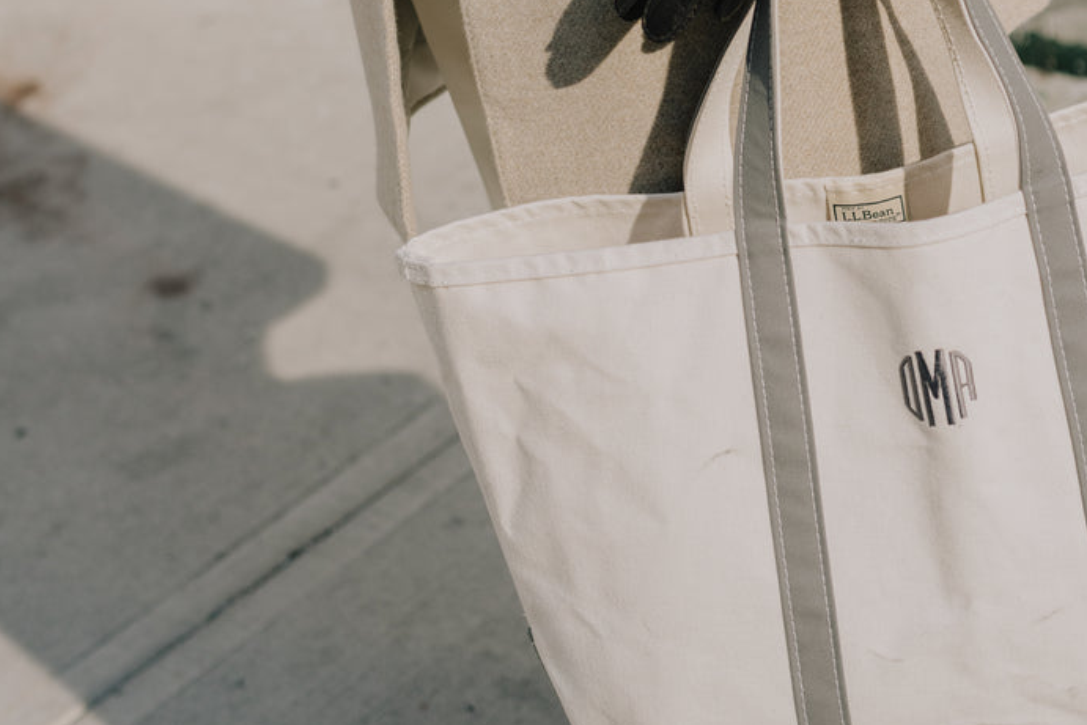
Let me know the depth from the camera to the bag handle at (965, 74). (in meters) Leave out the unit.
1.46

